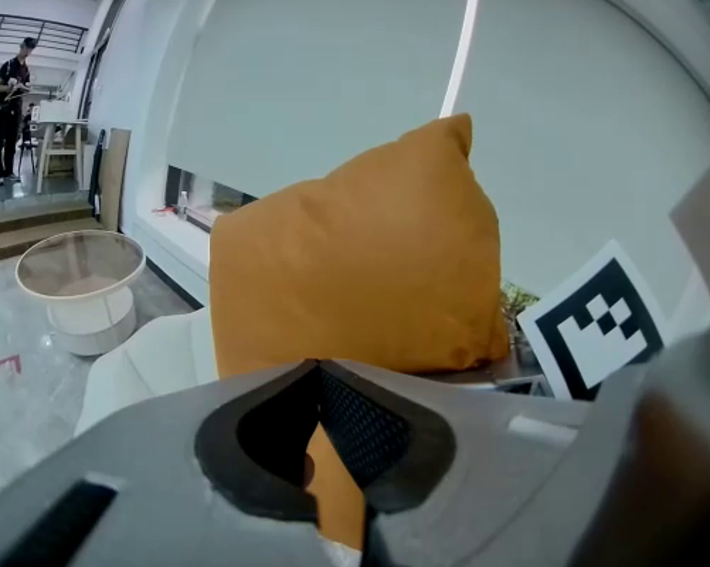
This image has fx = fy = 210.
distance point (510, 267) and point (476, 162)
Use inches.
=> Roughly 17.0 inches
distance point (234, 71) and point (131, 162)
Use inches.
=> Roughly 42.5 inches
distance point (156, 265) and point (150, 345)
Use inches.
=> Roughly 38.3 inches
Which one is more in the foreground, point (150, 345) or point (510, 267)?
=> Point (150, 345)
